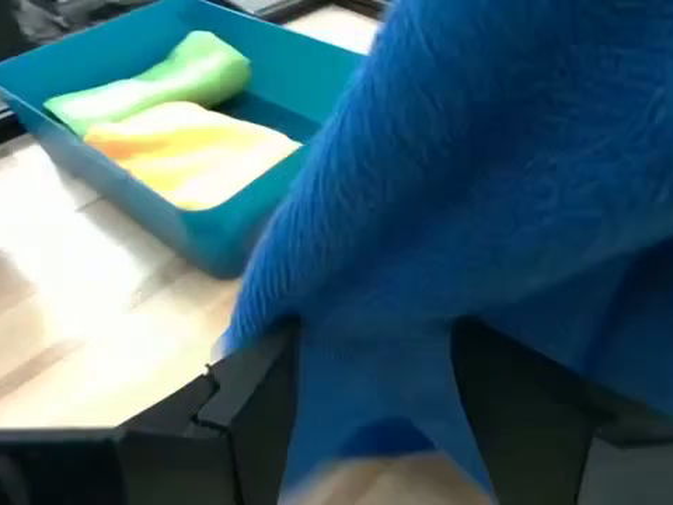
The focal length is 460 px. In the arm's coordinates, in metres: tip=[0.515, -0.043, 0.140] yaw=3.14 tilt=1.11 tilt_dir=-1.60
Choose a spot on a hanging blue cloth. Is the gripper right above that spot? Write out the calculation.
Hanging blue cloth: at (557, 184)
Spot straight below the gripper: (378, 335)
Gap right in the picture ≈ 0.023 m
Gap up in the picture ≈ -0.002 m
Picture right, in the arm's axes = (cos(yaw), sin(yaw)) = (cos(3.14), sin(3.14)) = (-1.000, 0.002)
Picture up, in the arm's axes = (-sin(yaw), cos(yaw)) = (-0.002, -1.000)
Move = gap right × picture right + gap up × picture up = 0.023 × (-1.000, 0.002) + (-0.002) × (-0.002, -1.000) = (-0.023, 0.002) m
Target = tip + move = (0.515, -0.043) + (-0.023, 0.002) = (0.492, -0.041) m
Distance to move = √((-0.023)² + 0.002²) = 0.023 m
Lined up (within 0.02 m)? 0.023 ≥ 0.02, so no
